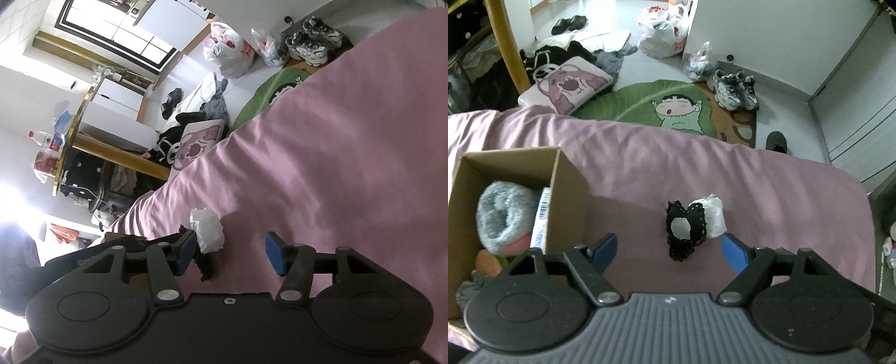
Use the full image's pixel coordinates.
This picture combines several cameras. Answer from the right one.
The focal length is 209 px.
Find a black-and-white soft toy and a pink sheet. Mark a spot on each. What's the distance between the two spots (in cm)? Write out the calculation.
Black-and-white soft toy: at (686, 228), depth ≈ 20.8 cm
Pink sheet: at (784, 196), depth ≈ 26.6 cm
Gap in the image plane ≈ 14.9 cm
Depth gap = 26.6 - 20.8 = 5.8 cm
Distance = √(gap in the image plane² + depth gap²) = √(14.9² + 5.8²) = 16.0 cm
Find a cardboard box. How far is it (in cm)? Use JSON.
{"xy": [566, 179], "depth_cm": 16.2}
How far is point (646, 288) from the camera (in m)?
0.203
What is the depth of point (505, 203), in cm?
15.3
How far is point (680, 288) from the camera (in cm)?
20.8
